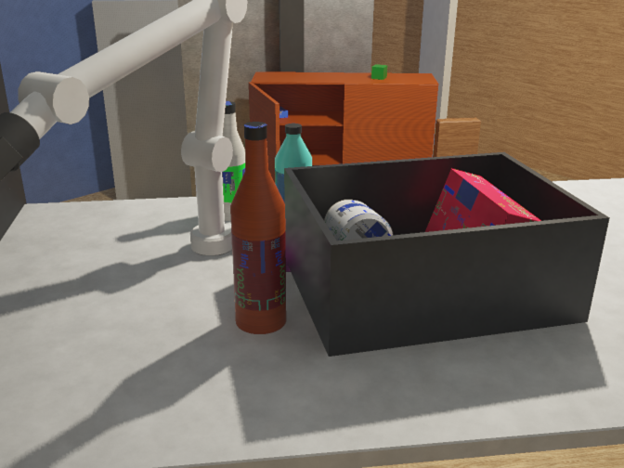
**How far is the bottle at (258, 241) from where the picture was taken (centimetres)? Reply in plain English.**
Roughly 90.6cm from the viewpoint.

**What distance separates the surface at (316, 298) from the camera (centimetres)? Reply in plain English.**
It's about 95.9cm away.

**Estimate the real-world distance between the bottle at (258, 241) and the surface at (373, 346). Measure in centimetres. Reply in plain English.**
About 21.6cm, straight-line.

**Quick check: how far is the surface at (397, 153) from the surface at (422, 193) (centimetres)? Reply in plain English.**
It comes to 157.7cm.

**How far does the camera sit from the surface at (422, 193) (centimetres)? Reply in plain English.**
I'd say 117.9cm.

